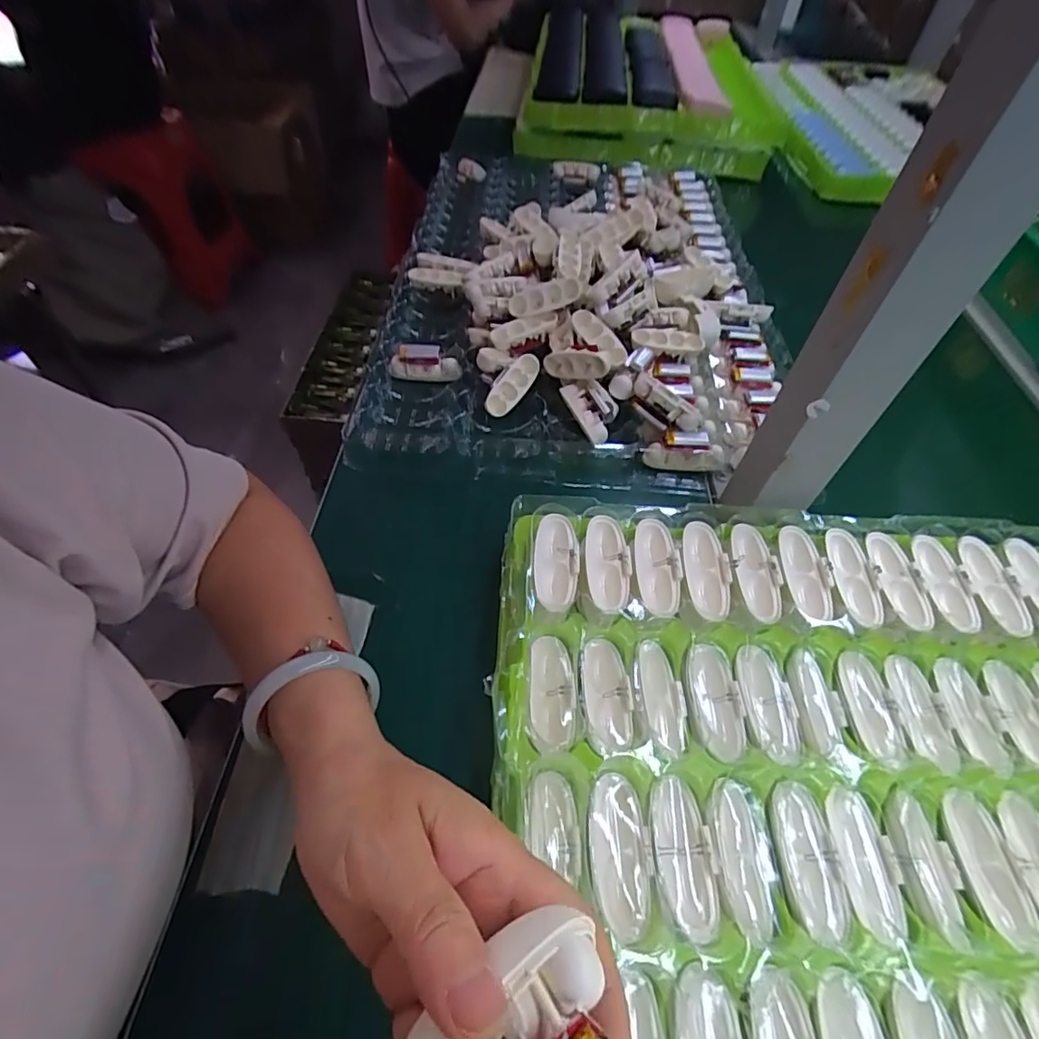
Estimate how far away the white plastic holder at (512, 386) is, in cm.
45.1
